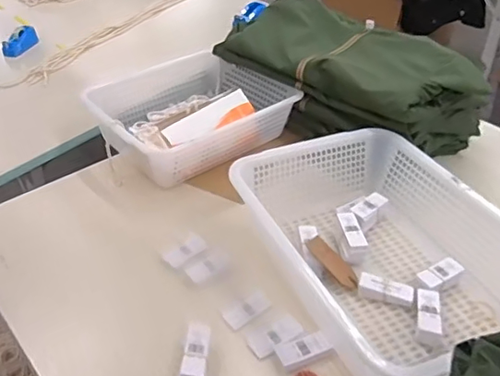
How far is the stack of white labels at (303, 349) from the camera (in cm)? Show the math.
Opposite edges: (279, 360), (327, 339)
Actual span ≈ 7.7 cm
Span in pixels = √((327 − 279)² + (360 − 339)²) = 52 px
Focal length ≈ 540 px
Depth = focal length × actual span / span in pixels = 540 × 7.7 / 52 = 80.0 cm
